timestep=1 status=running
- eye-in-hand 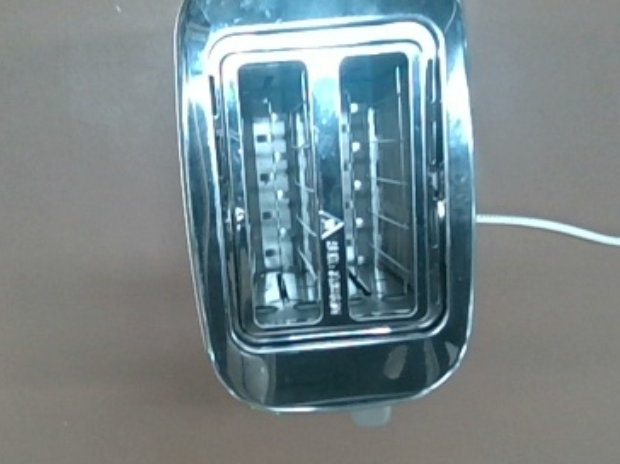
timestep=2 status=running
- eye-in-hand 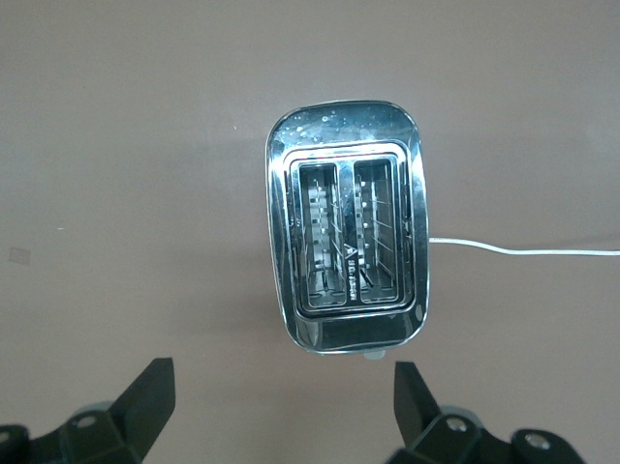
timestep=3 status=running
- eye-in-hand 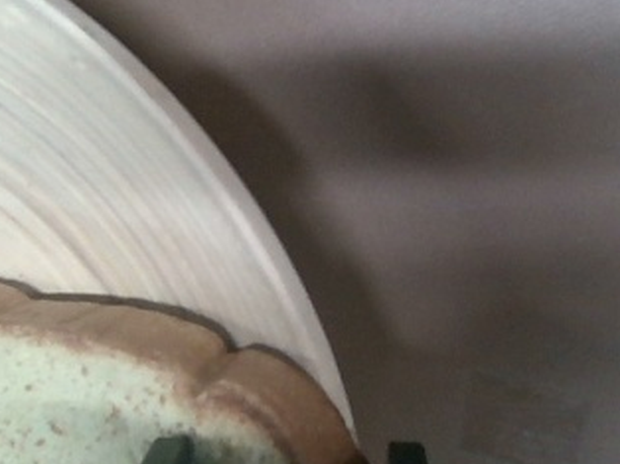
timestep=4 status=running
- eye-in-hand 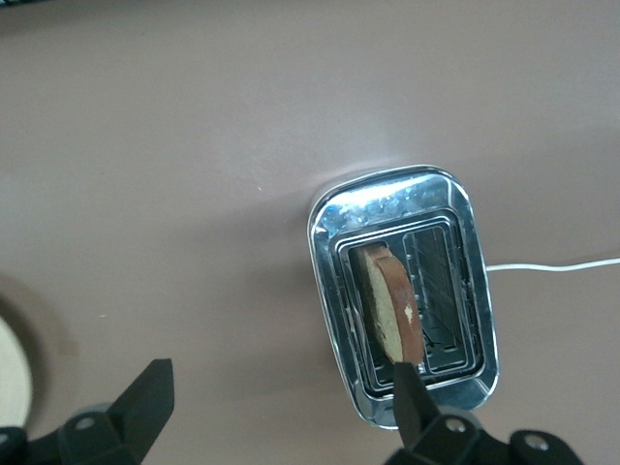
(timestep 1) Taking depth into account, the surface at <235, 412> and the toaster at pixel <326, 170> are 11.0 in apart.
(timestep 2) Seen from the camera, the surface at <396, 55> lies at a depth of 20.5 in.
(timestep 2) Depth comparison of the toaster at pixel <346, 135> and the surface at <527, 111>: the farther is the surface at <527, 111>.
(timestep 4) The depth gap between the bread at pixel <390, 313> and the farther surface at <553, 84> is 7.4 in.
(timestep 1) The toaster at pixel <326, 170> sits 13.9 in from the camera.
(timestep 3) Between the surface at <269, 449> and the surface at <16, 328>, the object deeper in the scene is the surface at <16, 328>.
